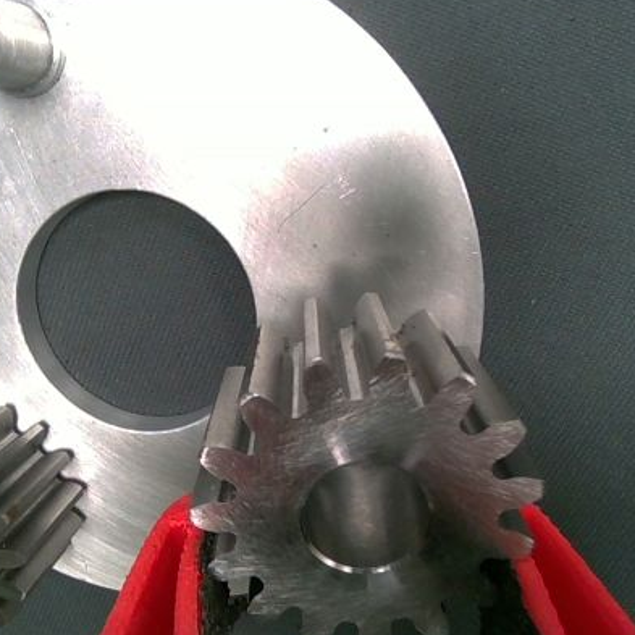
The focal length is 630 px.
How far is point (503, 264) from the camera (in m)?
0.12
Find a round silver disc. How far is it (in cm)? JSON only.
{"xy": [218, 91], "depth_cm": 11.3}
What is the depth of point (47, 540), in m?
0.13
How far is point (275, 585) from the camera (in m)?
0.08
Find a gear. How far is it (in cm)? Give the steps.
Position in the image: (362, 503)
Edge pixels: (251, 371), (468, 592)
Apparent size = sqrt((468 - 251)^2 + (592 - 371)^2) = 310 px
Physical size: about 3.8 cm
Distance = focal length * physical size / apparent size = 630 * 3.8 / 310 = 7.7 cm
